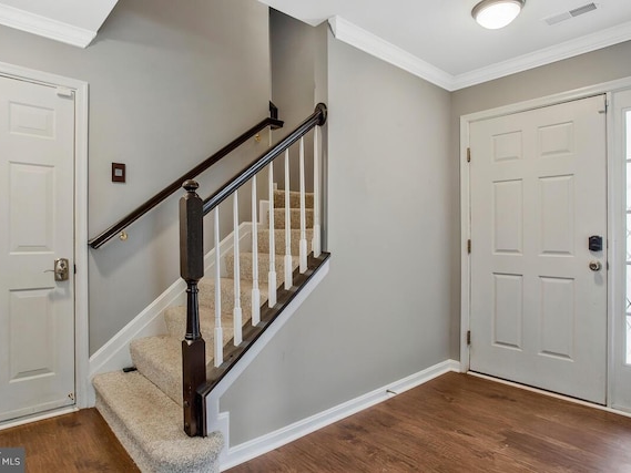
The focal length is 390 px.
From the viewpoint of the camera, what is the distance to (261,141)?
336 centimetres

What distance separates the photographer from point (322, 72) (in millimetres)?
2372

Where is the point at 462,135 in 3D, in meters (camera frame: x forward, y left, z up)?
(3.30, -1.23, 0.85)

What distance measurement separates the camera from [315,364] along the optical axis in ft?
7.53

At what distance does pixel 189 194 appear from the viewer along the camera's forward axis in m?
1.71

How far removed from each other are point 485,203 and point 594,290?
96 centimetres

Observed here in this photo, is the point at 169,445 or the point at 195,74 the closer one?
the point at 169,445

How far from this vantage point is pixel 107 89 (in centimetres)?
246

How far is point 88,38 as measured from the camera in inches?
91.0

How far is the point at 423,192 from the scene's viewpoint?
10.2 ft

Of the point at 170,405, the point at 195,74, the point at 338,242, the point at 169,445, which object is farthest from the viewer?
the point at 195,74

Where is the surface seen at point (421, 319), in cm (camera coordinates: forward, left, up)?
(309, -83, -65)

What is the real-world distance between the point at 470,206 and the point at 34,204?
3119 millimetres

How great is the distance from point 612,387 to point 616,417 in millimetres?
186

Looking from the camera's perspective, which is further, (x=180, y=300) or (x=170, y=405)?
(x=180, y=300)

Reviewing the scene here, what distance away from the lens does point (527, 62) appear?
291cm

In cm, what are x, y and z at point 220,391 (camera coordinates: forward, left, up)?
(182, 45, -73)

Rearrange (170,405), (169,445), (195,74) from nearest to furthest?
(169,445) < (170,405) < (195,74)

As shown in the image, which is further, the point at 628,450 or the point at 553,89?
the point at 553,89

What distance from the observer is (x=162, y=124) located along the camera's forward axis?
107 inches

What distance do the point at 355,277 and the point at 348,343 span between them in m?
0.43

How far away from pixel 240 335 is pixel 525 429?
1.78m

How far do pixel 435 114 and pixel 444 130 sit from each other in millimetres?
175
